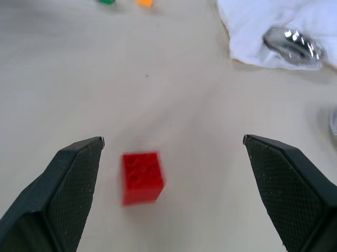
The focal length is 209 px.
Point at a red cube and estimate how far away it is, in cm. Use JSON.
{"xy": [141, 177], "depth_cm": 16.4}
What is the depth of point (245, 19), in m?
0.429
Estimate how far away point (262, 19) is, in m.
0.429
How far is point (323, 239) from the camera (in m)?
0.058
